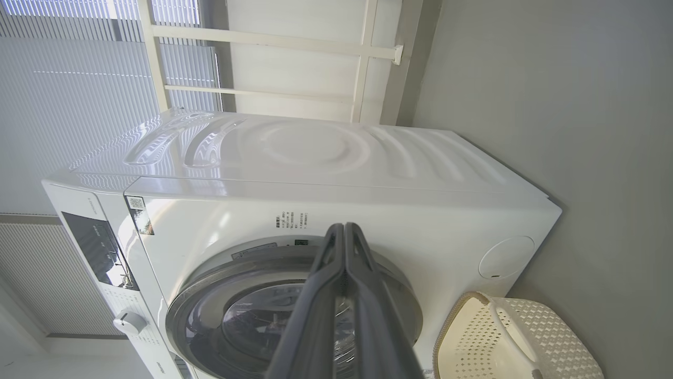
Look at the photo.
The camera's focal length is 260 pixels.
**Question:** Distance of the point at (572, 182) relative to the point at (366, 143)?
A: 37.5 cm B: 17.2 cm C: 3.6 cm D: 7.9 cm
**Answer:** A

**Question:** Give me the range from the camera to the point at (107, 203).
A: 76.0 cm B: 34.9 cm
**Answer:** B

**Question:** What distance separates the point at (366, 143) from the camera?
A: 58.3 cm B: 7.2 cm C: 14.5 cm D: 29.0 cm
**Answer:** A

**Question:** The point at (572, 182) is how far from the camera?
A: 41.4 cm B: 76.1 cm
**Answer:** A

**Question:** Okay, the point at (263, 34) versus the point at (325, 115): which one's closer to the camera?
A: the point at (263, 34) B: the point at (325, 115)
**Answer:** A

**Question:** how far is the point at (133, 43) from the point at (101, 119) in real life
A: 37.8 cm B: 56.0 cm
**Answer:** A

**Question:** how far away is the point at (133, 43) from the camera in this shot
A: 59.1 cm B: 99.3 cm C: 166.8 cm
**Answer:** B

